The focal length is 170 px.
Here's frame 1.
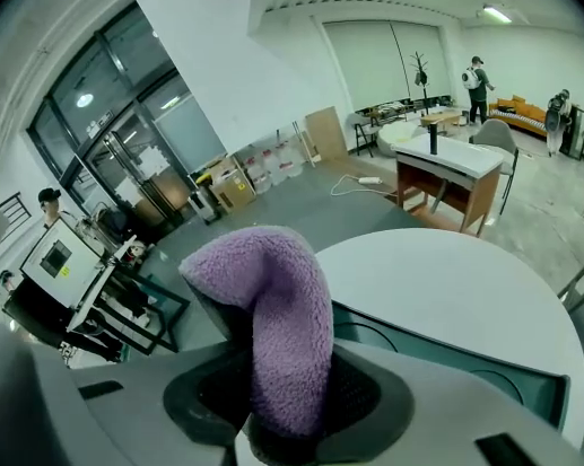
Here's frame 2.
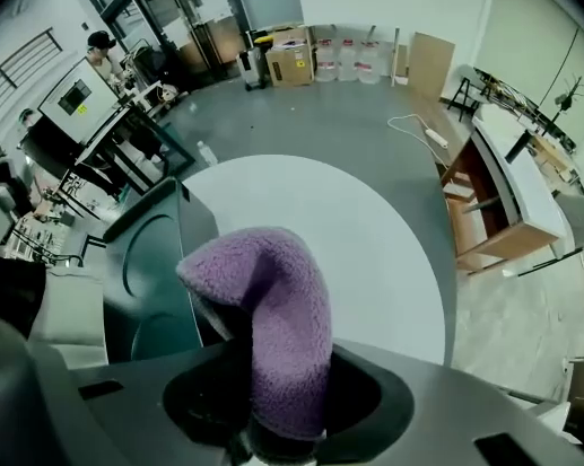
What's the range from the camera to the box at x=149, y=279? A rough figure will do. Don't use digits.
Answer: Thirteen centimetres.
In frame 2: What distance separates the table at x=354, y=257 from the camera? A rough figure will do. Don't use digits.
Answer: Seventeen centimetres.
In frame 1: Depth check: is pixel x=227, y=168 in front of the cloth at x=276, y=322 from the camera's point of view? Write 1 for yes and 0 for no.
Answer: 0
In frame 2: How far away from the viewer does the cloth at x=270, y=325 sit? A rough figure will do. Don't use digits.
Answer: Six centimetres.
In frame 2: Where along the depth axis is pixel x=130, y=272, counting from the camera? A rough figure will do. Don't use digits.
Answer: Thirteen centimetres.
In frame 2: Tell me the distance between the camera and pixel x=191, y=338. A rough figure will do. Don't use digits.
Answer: Nine centimetres.
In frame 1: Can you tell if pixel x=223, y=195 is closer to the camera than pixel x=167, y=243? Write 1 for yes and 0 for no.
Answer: 1
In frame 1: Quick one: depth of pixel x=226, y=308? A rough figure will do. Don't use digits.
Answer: Seven centimetres.
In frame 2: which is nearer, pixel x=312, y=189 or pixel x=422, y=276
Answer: Pixel x=422, y=276.
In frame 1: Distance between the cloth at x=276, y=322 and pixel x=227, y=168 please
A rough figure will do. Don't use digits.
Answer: Two hundred eighty-one centimetres.
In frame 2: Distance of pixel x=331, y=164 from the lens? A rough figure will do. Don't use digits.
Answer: One hundred fifteen centimetres.
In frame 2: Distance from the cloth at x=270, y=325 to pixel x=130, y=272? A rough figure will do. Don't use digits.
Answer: Eighteen centimetres.
